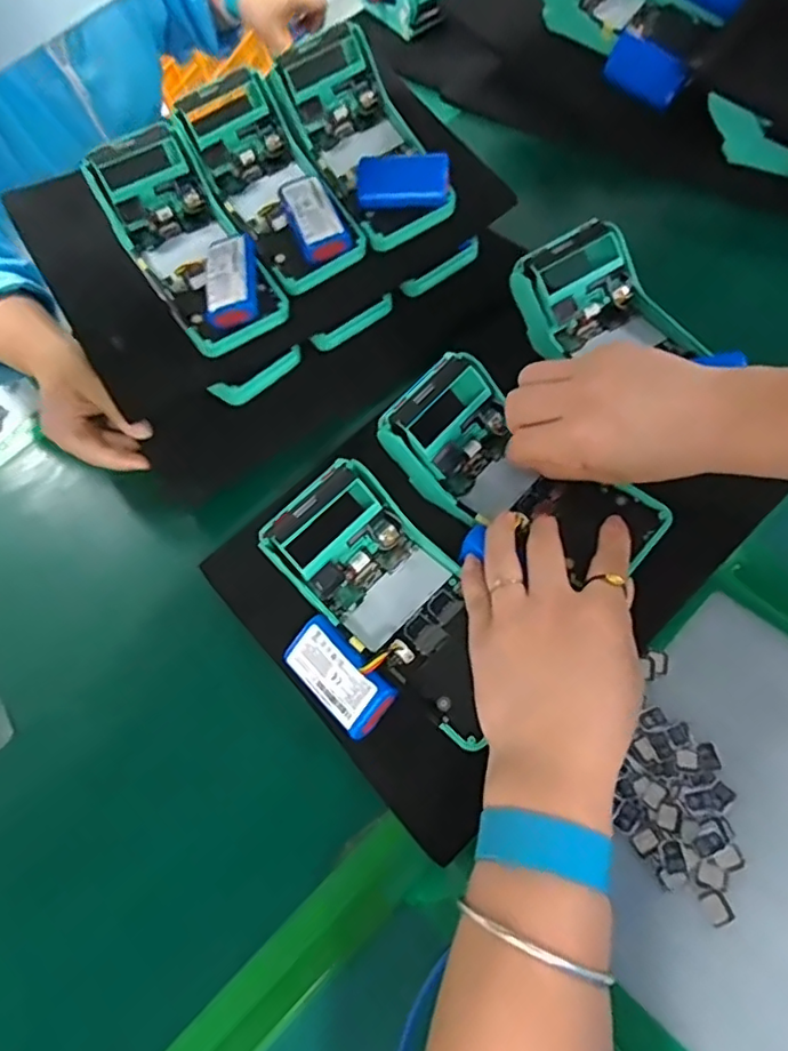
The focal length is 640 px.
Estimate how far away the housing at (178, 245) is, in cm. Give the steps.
Opposite edges: (122, 139), (249, 343)
True size ≈ 17.9 cm
Apparent size = sqrt((249 - 122)^2 + (343 - 139)^2) = 240 px
Depth = focal length * true size / apparent size = 640 * 17.9 / 240 = 47.7 cm
